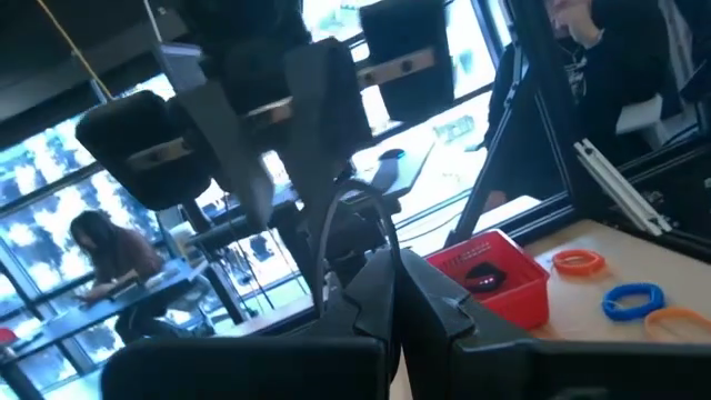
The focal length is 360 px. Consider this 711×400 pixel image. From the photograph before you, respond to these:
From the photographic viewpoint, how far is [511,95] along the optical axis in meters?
0.49

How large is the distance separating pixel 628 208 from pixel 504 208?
234mm

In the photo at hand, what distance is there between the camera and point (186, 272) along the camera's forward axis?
182.2 centimetres

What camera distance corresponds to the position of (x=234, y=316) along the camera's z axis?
2107 millimetres

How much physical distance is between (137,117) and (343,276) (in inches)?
15.33

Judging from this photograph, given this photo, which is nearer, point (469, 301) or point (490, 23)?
point (469, 301)

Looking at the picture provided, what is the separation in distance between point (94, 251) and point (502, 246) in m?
2.68

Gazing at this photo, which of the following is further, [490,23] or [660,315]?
[490,23]

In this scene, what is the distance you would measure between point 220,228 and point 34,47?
265.7 centimetres

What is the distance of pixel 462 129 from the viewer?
2.95 m

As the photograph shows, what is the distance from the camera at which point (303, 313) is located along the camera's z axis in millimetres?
596

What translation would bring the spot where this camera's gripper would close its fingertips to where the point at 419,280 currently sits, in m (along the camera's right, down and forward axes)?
(0.004, -0.001, -0.027)

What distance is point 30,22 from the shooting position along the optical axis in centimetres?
251.6

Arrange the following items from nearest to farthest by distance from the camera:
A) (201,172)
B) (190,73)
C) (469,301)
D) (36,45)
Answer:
(469,301)
(201,172)
(190,73)
(36,45)

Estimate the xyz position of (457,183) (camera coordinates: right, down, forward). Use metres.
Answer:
(0.827, -0.165, 3.027)

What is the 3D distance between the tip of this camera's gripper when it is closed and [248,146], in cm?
9.8

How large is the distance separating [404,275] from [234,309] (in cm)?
222.4

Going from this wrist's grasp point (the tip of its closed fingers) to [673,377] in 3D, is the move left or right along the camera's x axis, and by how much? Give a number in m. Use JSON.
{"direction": "right", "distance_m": 0.021}

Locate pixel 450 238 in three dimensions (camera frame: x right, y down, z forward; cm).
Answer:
(13.7, 5.2, 53.6)

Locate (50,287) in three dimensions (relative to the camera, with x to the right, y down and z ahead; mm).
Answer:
(-2623, 713, 3026)

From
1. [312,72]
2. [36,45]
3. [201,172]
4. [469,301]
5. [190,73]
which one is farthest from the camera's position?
[36,45]

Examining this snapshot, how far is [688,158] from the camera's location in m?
0.51

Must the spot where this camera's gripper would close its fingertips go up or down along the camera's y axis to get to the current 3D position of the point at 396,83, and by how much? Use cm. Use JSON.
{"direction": "up", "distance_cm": 8.4}

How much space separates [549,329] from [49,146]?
3575 mm

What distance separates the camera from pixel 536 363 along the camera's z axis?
0.118 ft

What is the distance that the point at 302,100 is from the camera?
156 mm

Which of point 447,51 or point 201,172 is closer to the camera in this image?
point 447,51
